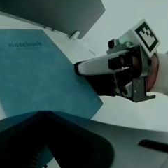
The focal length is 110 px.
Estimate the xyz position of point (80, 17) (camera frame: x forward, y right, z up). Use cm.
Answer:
(45.8, 0.3, 31.8)

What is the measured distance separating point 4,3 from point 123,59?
0.998 feet

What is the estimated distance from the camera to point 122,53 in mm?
191

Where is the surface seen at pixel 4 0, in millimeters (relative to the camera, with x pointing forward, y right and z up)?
(154, -180, 204)

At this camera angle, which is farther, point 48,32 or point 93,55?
point 93,55

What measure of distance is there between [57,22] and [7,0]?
0.236 m

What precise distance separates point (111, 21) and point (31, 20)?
64.7cm

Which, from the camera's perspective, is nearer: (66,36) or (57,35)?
(57,35)

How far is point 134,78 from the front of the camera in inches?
8.37

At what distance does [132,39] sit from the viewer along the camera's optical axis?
7.87 inches

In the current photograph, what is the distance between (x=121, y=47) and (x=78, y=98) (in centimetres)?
13.7

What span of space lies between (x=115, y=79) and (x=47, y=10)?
0.302 meters

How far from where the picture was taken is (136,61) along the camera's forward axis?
0.664 feet

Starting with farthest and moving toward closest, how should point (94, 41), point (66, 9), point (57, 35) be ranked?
point (94, 41) → point (57, 35) → point (66, 9)

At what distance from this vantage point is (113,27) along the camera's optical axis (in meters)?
0.747

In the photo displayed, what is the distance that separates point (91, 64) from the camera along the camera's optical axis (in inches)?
7.23

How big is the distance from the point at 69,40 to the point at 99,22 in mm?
385

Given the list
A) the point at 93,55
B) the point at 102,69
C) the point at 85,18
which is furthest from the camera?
the point at 93,55

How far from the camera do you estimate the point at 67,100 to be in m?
0.175

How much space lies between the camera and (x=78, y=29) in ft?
1.758

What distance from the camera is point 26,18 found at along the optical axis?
25.4 centimetres

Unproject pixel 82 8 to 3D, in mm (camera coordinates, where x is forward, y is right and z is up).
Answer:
(408, 13, 329)

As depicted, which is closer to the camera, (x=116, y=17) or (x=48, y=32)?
(x=48, y=32)
